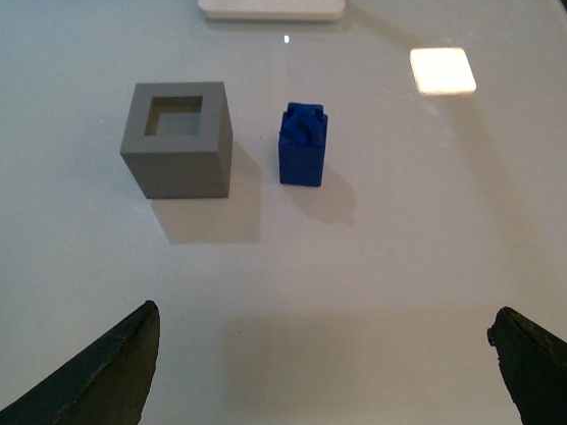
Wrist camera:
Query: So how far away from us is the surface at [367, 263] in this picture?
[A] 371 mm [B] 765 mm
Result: A
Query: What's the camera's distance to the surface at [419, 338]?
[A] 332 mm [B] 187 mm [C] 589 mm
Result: A
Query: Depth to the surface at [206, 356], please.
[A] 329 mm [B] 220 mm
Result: A
